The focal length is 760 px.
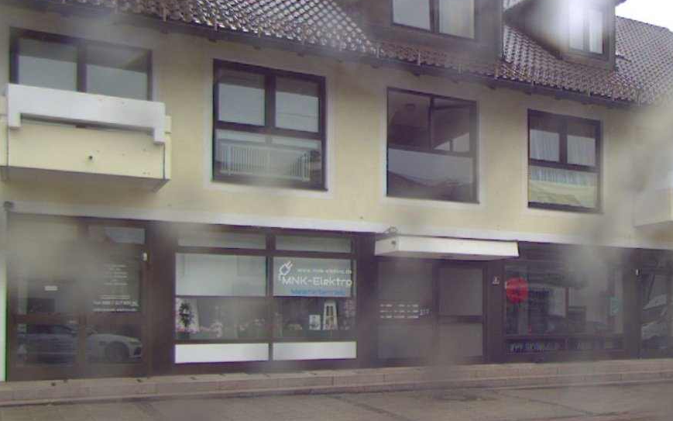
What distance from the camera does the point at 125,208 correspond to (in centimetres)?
1386

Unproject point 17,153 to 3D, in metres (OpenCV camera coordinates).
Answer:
(-4.63, -0.77, 12.14)

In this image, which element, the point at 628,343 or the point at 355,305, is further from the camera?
the point at 628,343

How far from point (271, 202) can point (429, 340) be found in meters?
4.24

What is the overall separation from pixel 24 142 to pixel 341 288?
245 inches

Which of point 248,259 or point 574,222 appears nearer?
point 248,259

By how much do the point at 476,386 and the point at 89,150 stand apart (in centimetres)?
750

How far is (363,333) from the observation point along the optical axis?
49.8 ft

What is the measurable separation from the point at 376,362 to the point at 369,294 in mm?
1332

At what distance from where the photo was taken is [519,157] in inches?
669

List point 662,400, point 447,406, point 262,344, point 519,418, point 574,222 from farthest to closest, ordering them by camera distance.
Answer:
point 574,222
point 262,344
point 662,400
point 447,406
point 519,418

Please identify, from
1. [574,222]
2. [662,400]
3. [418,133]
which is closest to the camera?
[662,400]

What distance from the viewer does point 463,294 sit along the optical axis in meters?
16.9

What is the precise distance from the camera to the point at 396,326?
51.1 feet

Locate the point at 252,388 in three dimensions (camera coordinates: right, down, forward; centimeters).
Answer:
(-138, 283, 1273)

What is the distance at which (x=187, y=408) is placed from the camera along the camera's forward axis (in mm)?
10840

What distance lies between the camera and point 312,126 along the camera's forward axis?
50.3ft

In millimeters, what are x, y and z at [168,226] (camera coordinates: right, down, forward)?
(-2919, 302, 14059)

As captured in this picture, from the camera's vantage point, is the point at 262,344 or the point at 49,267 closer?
the point at 262,344

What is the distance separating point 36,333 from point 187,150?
28.7ft

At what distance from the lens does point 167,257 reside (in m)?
14.0

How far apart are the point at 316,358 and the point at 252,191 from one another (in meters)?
3.28

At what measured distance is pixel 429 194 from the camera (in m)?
16.0
